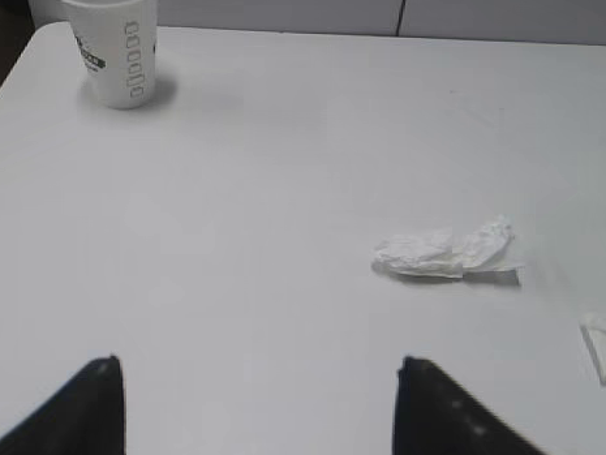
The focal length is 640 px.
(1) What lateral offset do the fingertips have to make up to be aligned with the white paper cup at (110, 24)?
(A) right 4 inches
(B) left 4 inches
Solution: B
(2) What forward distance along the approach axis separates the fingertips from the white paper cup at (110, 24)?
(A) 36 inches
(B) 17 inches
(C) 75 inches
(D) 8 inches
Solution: B
